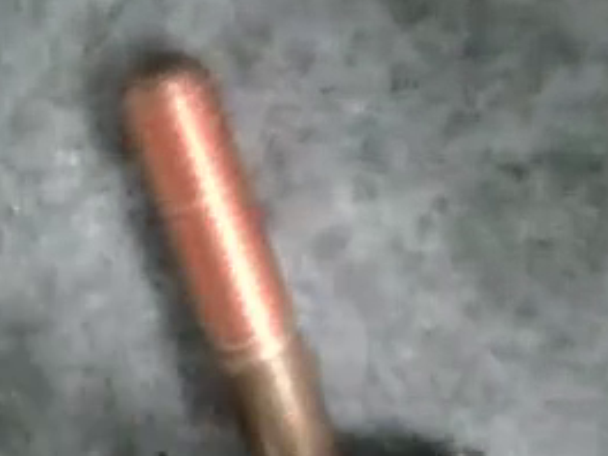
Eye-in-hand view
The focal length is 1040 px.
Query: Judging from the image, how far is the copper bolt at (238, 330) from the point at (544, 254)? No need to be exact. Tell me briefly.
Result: The copper bolt at (238, 330) and the point at (544, 254) sit about 0.03 m from each other.
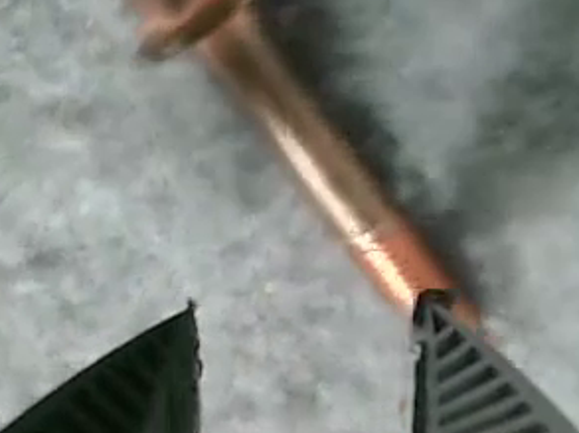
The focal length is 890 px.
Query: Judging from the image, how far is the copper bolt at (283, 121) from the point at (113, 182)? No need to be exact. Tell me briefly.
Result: The copper bolt at (283, 121) and the point at (113, 182) sit about 0.03 m from each other.
